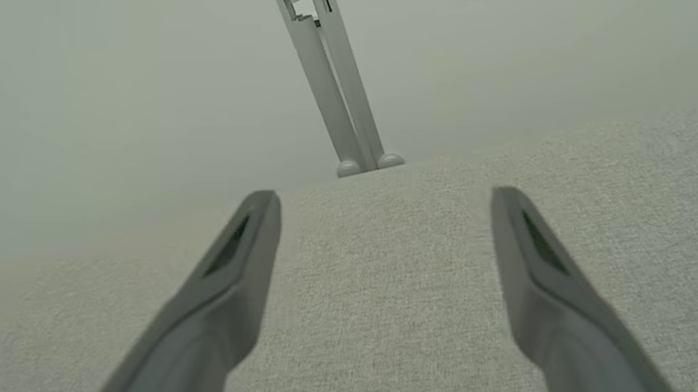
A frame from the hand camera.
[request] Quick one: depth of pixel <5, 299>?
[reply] 20.2 in
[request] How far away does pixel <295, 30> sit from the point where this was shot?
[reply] 29.0 in
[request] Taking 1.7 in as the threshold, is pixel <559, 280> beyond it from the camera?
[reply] yep
